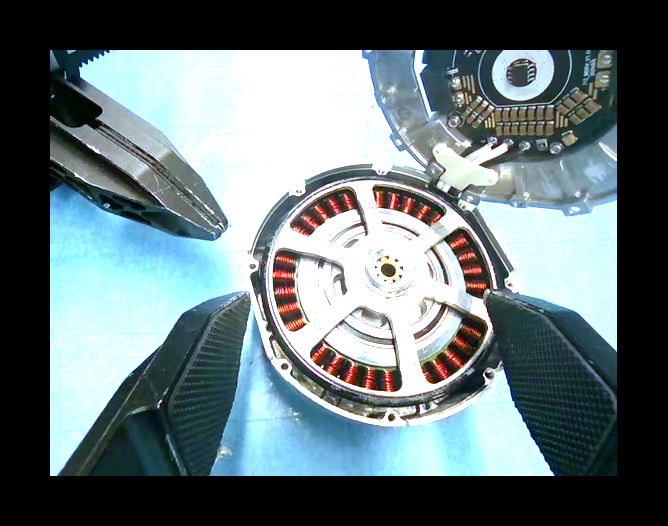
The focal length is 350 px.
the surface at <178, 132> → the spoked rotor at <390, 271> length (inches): 5
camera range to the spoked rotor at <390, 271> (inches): 5
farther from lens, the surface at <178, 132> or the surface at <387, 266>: surface at <178, 132>
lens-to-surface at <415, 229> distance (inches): 5
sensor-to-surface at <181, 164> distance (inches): 5
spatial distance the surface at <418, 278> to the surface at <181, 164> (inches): 4
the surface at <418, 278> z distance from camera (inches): 5
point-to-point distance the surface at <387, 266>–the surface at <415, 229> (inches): 1
